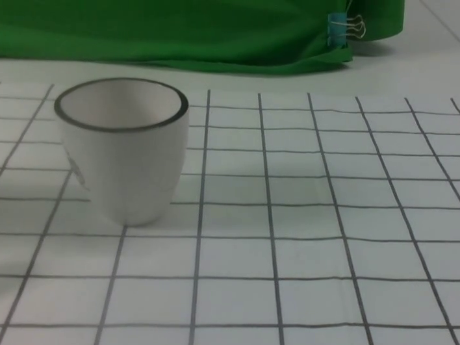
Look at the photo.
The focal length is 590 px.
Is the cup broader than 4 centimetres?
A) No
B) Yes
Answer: B) Yes
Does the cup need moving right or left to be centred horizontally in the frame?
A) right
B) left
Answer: A) right
